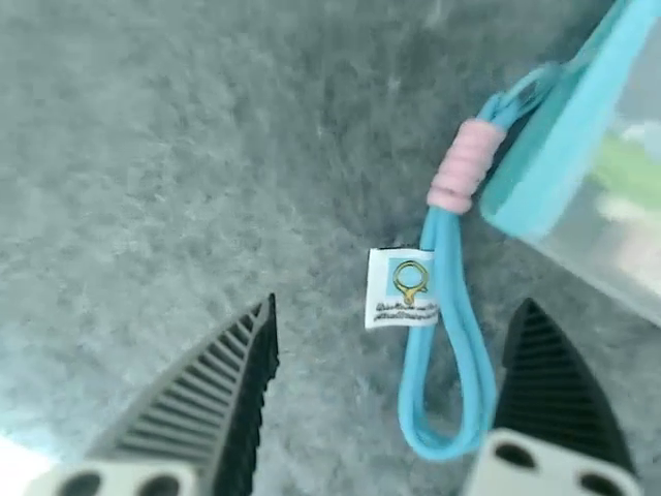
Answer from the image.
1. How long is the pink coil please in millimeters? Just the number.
31
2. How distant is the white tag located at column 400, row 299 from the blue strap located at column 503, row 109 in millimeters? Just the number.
74
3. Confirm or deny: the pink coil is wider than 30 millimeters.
Nope
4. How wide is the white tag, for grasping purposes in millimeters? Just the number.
24
